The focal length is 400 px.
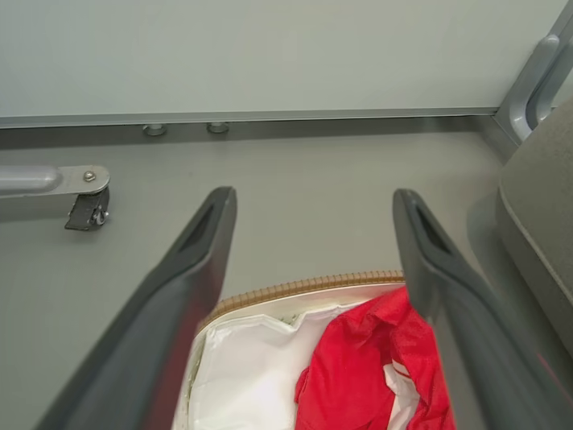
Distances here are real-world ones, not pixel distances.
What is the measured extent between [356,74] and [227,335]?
1.468 ft

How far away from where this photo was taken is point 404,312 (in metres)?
0.370

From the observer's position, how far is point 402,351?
375 mm

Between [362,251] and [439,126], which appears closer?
[362,251]

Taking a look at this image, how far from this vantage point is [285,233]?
589mm

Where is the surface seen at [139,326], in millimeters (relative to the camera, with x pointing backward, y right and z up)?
(-69, -24, -19)

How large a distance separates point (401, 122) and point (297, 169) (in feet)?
0.896

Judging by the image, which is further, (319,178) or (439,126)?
(439,126)

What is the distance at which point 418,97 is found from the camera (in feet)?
2.217

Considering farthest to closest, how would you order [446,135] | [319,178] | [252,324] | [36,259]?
[446,135]
[319,178]
[36,259]
[252,324]

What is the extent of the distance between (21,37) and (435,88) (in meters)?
0.622

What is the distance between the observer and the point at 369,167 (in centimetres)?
69.6

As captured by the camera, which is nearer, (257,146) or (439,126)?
(257,146)

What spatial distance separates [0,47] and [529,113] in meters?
0.879

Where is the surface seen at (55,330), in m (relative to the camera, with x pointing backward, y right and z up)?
(-0.468, -0.262, -0.132)

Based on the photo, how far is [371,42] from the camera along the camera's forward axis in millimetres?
566

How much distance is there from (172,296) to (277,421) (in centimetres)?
36.5

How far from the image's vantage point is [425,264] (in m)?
0.082

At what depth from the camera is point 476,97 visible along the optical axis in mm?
706

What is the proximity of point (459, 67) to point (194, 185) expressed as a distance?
1.594ft

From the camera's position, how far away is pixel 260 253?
22.17 inches

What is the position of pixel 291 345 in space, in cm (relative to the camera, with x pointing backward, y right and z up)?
(-41.0, 0.7, -13.1)

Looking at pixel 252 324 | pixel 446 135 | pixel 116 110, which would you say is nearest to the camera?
pixel 252 324
